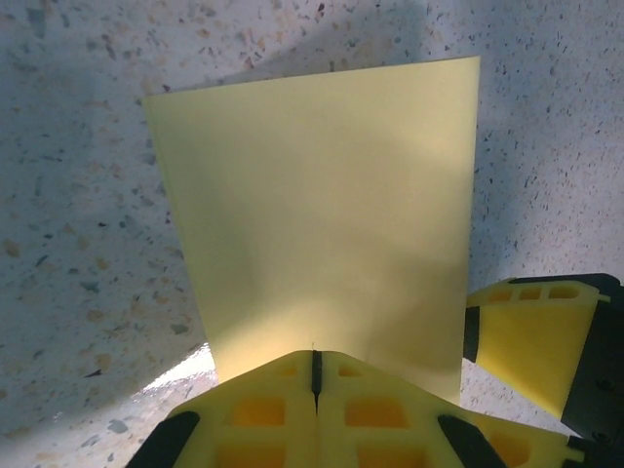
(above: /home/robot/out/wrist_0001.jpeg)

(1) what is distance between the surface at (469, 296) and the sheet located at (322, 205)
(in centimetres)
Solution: 9.5 cm
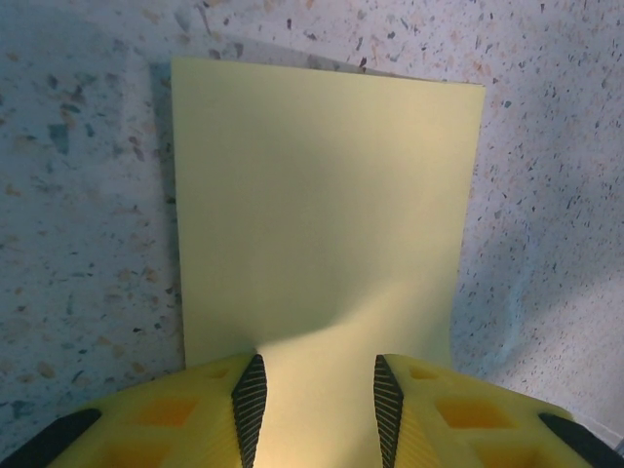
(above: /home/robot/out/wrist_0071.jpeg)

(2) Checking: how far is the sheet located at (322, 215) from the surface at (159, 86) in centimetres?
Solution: 4.5 cm
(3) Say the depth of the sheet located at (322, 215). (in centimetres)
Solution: 9.1 cm
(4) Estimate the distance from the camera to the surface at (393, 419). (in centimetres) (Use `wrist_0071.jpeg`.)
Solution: 7.4 cm
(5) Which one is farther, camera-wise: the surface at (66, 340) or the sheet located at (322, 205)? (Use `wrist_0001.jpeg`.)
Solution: the sheet located at (322, 205)
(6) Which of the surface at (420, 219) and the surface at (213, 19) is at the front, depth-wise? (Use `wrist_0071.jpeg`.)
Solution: the surface at (213, 19)
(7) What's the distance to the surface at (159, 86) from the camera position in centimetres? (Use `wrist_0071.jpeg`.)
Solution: 6.4 cm
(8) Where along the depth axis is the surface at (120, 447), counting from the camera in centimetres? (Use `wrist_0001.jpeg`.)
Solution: 9.1 cm
